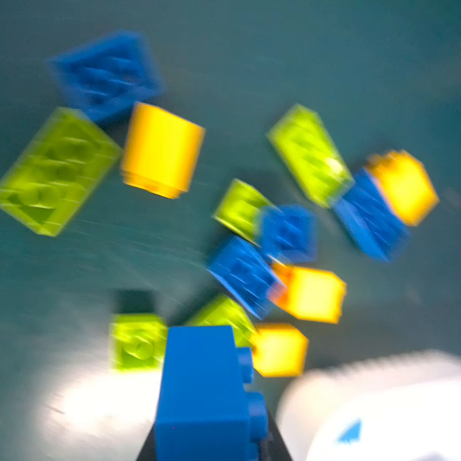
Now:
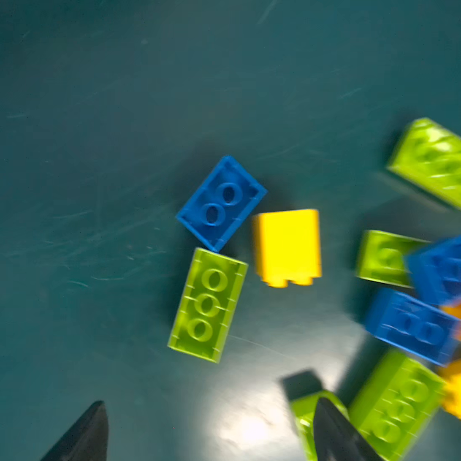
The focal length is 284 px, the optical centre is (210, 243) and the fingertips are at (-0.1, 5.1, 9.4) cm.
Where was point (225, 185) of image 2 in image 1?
[124, 61]
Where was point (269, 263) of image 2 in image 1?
[138, 156]
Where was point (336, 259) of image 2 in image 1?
[203, 198]
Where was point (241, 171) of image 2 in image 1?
[147, 57]
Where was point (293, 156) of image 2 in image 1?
[200, 84]
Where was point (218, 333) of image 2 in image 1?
[62, 207]
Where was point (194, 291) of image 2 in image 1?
[47, 153]
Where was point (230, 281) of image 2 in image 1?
[91, 159]
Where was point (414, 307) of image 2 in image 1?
[252, 262]
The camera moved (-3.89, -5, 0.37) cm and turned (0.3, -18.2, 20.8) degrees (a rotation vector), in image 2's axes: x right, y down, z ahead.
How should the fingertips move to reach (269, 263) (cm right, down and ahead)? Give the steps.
Match in image 1: (138, 156)
Lens distortion: small, but non-square pixels can throw off triangulation
Estimated depth ~ 17.2 cm
Right of the camera = (x - centre x) * depth / focal length = (269 - 210) * 17.2 / 284 = 3.6 cm
Down from the camera = (y - centre y) * depth / focal length = (263 - 243) * 17.2 / 284 = 1.2 cm
Offset = (right, down, depth) - fingertips = (3.6, 1.2, 17.2) - (-0.1, 5.1, 9.4) = (3.7, -3.9, 7.8) cm
Would the fingertips close on that exact spot? no
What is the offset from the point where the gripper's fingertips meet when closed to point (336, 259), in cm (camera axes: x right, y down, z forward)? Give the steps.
Match in image 1: (203, 198)
Lens distortion: small
Corrected for the turn = (203, 198) rotated by (-0.3, 18.2, -20.8) degrees = (277, 187)
Disparity in y = 187 - 259 = -72 px
Pixels from centre = 187 - 243 = -56 px
Depth = (focal length * move down - pixels from centre * move ahead) / disparity = (284 * (-5) - (-56) * 0.37) / (-72) = (-1420 - (-20.72)) / (-72) = -1399.28 / (-72) = 19.4 cm
Right of the camera = (x - centre x) * depth / focal length = (336 - 210) * 19.4 / 284 = 8.6 cm
Down from the camera = (y - centre y) * depth / focal length = (259 - 243) * 19.4 / 284 = 1.1 cm
Offset = (right, down, depth) - fingertips = (8.6, 1.1, 19.4) - (-0.1, 5.1, 9.4) = (8.7, -4.0, 10.0) cm
Would the fingertips close on that exact spot? no
